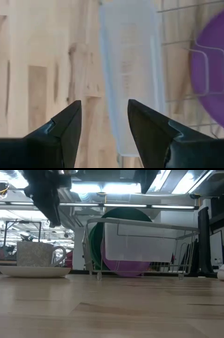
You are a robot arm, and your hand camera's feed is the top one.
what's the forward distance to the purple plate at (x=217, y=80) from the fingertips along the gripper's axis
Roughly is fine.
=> 16 centimeters
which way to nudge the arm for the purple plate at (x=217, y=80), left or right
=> Right
